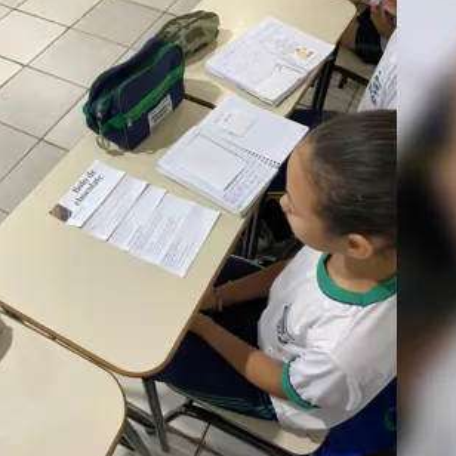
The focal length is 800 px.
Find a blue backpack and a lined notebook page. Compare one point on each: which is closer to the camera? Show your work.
Blue backpack: pixel (360, 452), depth ≈ 125.1 cm
Lined notebook page: pixel (268, 59), depth ≈ 166.0 cm
Compare the depths: 125.1 < 166.0
Answer: blue backpack
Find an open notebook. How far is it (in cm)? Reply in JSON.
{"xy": [233, 154], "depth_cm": 144.2}
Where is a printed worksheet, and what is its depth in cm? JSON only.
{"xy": [139, 218], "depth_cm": 132.7}
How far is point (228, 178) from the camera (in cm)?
138.4
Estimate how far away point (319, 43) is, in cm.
172.2
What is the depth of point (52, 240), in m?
1.29
